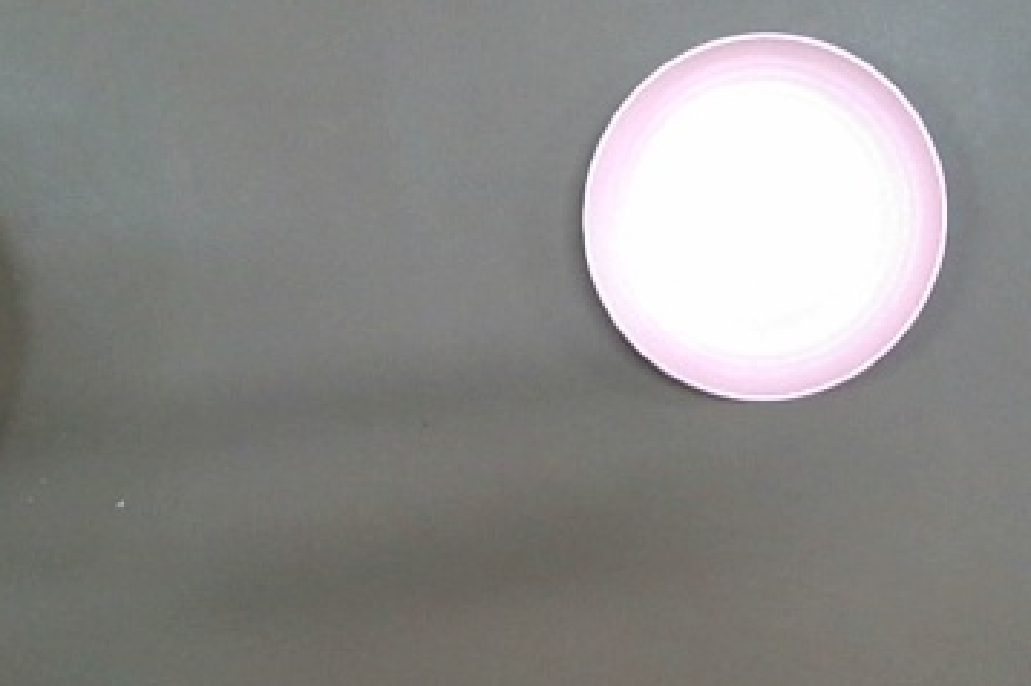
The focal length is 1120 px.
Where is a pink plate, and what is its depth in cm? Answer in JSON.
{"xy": [764, 203], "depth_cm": 61.7}
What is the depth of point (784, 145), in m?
0.612
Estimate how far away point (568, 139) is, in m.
0.620
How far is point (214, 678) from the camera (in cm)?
67.9
